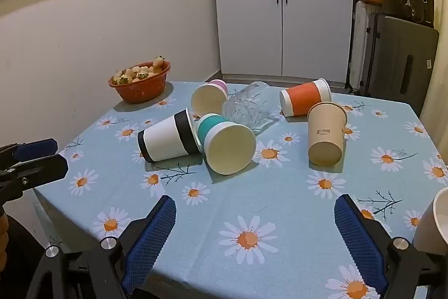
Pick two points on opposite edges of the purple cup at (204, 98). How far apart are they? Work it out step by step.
True size ≈ 7.7 cm
Edge pixels: (190, 100), (228, 95)
Size in pixels = √((228 - 190)² + (100 - 95)²) = 38 px
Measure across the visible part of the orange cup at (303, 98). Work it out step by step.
True size ≈ 10.3 cm
Edge pixels: (280, 106), (330, 91)
Size in pixels = √((330 - 280)² + (106 - 91)²) = 52 px
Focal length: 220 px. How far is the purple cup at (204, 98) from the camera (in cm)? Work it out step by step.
Distance = focal length · true size / size in pixels = 220 · 7.7 / 38 = 44.6 cm
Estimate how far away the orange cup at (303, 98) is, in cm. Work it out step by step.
Distance = focal length · true size / size in pixels = 220 · 10.3 / 52 = 43.6 cm
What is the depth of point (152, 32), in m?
0.966
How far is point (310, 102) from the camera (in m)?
0.416
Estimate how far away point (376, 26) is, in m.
0.955
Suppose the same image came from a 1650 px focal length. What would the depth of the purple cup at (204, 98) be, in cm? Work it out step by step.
Distance = focal length · true size / size in pixels = 1650 · 7.7 / 38 = 334.3 cm
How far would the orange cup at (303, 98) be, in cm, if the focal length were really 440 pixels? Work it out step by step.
Distance = focal length · true size / size in pixels = 440 · 10.3 / 52 = 87.2 cm
